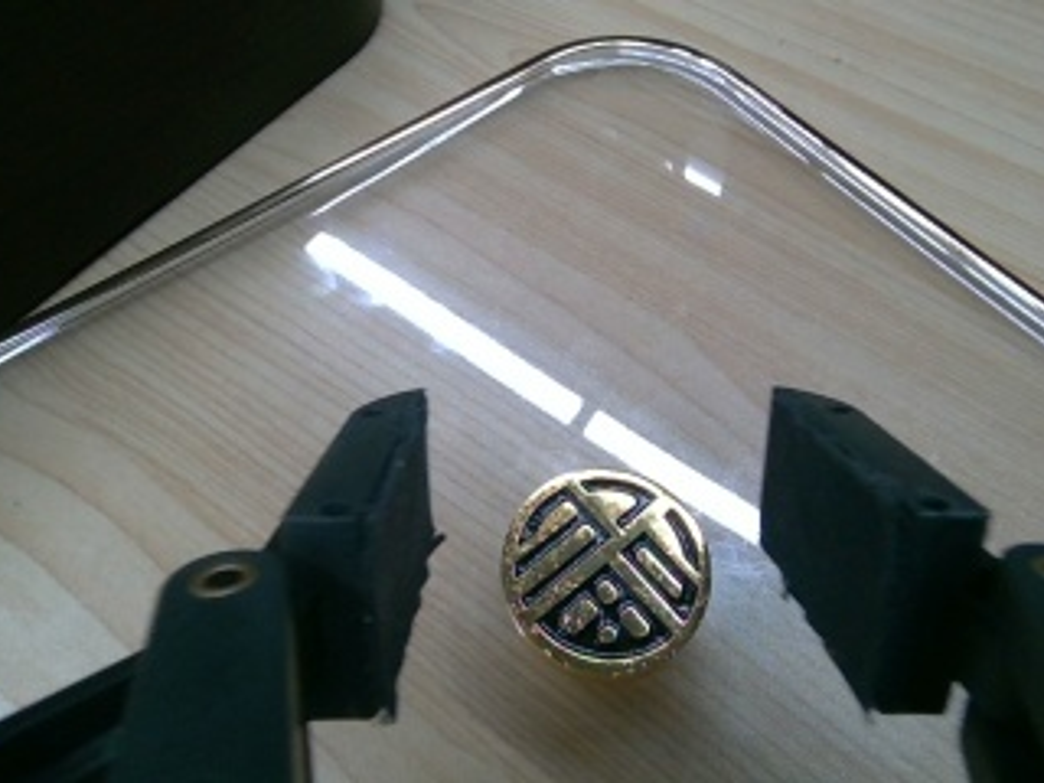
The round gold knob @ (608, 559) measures 3.2 centimeters across.
